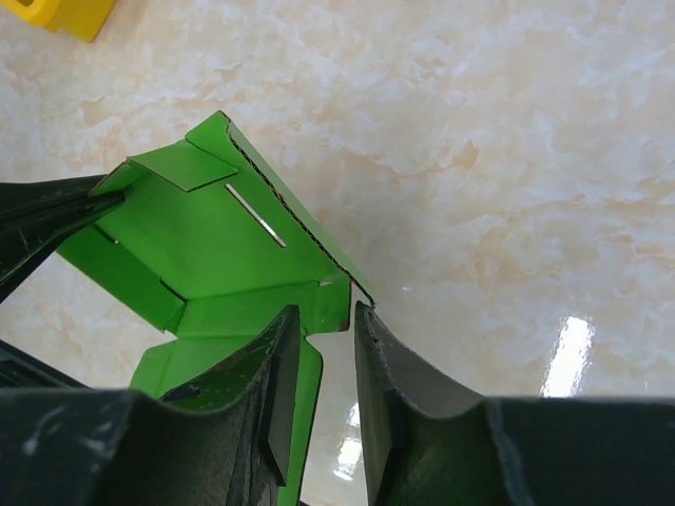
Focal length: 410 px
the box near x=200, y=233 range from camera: 7 inches.
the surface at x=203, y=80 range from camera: 14 inches.
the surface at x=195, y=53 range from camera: 14 inches.
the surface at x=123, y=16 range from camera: 16 inches.
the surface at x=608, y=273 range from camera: 10 inches.
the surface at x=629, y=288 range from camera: 10 inches.
